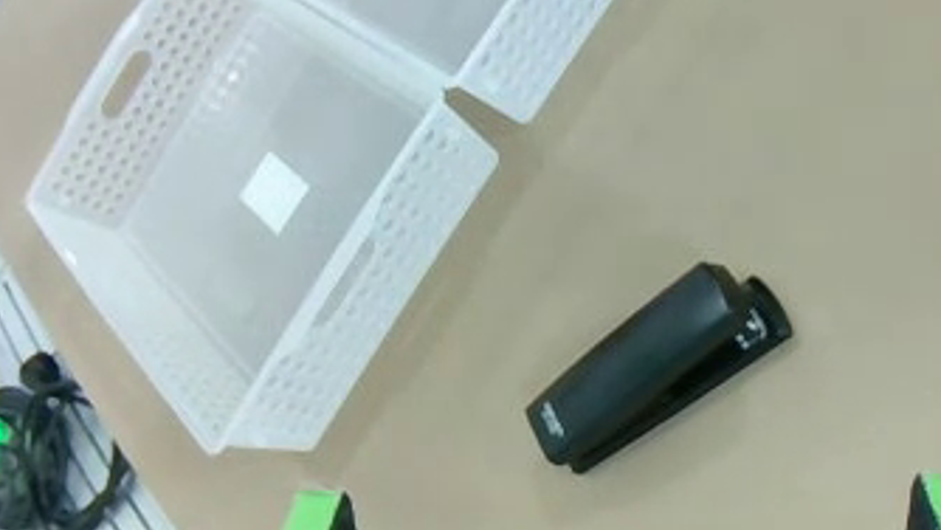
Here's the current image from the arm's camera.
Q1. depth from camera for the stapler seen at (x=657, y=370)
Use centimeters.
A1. Its depth is about 42.2cm.

